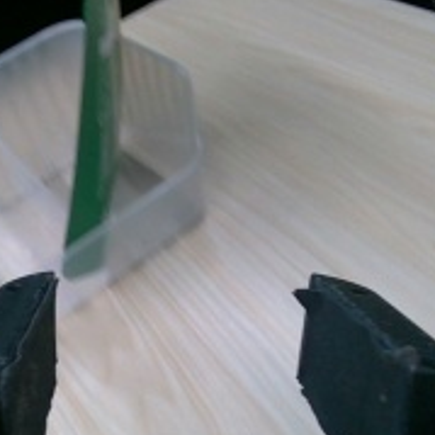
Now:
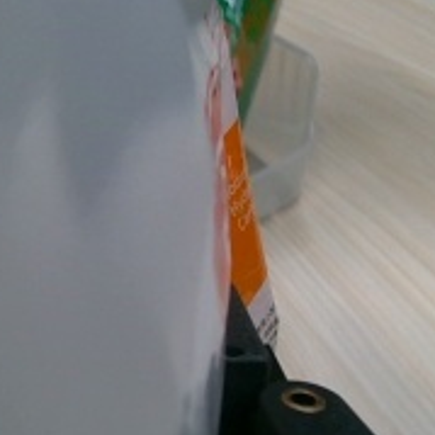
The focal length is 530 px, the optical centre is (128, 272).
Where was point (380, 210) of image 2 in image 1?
[288, 218]
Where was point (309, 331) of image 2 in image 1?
[217, 366]
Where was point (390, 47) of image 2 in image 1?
[293, 41]
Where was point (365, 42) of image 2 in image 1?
[269, 39]
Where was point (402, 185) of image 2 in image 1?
[310, 188]
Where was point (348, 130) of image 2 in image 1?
[254, 134]
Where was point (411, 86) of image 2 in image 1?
[317, 79]
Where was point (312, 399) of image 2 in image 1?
on the gripper
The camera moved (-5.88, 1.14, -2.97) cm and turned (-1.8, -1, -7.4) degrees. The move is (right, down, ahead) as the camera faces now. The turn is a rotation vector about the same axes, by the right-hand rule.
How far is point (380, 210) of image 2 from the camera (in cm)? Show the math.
Same point in image 1: (288, 218)
Lens distortion: small
Without the rotation = (288, 218) rotated by (1.8, 1, 7.4) degrees = (305, 223)
Parallax in x = 305 - 380 = -75 px
Pixels from centre = 305 - 128 = 177 px
Depth = (focal length * move right - pixels from centre * move ahead) / parallax = (530 * (-5.88) - 177 * (-2.97)) / (-75) = (-3116.4 - (-525.69)) / (-75) = -2590.71 / (-75) = 34.5 cm
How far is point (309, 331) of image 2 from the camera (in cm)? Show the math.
Same point in image 1: (217, 366)
Lens distortion: small
Without the rotation = (217, 366) rotated by (1.8, 1, 7.4) degrees = (214, 360)
Parallax in x = 214 - 309 = -95 px
Pixels from centre = 214 - 128 = 86 px
Depth = (focal length * move right - pixels from centre * move ahead) / parallax = (530 * (-5.88) - 86 * (-2.97)) / (-95) = (-3116.4 - (-255.42)) / (-95) = -2860.98 / (-95) = 30.1 cm
